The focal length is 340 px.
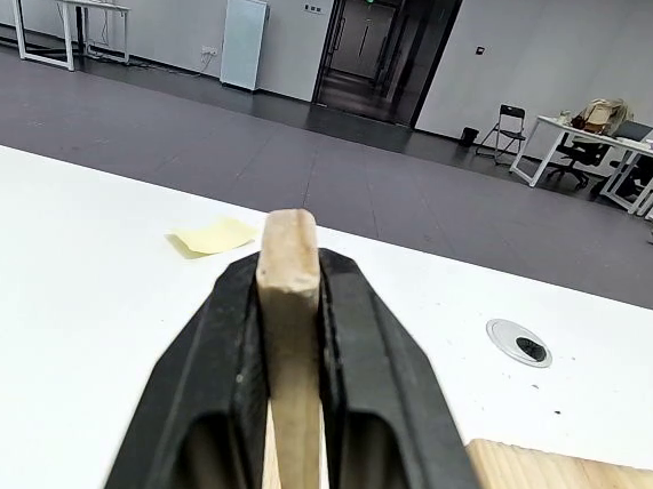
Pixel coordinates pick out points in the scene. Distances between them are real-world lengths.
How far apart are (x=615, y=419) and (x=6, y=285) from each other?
0.498 meters

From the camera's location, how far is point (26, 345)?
0.702 ft

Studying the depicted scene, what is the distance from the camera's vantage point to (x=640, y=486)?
207 millimetres

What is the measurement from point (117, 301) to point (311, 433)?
241 mm

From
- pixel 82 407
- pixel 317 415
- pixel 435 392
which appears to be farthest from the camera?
pixel 82 407

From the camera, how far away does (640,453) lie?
0.885ft

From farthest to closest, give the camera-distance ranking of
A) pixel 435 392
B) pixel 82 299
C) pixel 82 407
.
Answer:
1. pixel 82 299
2. pixel 82 407
3. pixel 435 392

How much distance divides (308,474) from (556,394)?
29.8 cm

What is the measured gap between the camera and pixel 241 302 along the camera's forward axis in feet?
0.221

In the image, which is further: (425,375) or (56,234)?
(56,234)

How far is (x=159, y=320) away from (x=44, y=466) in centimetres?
11.1

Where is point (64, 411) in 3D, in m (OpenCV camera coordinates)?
(-0.146, 0.094, 0.187)

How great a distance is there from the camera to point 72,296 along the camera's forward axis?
258mm

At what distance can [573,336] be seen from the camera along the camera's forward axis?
388 millimetres

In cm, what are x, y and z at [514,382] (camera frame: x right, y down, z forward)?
(16.2, 12.0, 30.5)

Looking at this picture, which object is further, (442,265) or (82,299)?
(442,265)

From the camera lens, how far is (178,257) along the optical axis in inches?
13.16

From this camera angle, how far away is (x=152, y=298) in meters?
0.278

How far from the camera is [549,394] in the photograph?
0.302 m

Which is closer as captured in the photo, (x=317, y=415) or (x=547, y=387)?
(x=317, y=415)

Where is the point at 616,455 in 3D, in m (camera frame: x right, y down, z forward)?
(0.217, 0.158, 0.262)

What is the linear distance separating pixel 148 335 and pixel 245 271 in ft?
0.693

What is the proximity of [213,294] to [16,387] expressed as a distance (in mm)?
210
